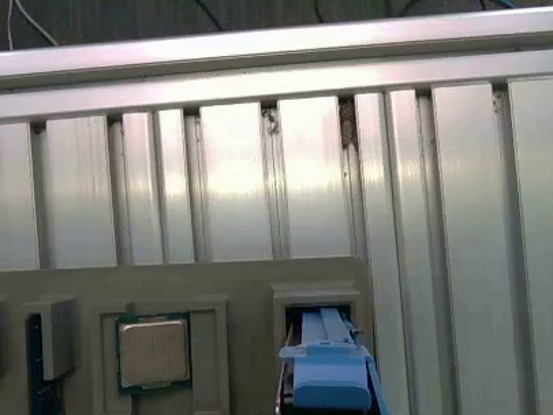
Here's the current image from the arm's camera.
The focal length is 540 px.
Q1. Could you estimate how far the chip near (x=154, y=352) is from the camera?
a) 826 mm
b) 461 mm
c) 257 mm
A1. c

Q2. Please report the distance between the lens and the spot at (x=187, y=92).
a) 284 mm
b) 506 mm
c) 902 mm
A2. a

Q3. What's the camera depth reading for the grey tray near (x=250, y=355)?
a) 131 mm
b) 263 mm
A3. b

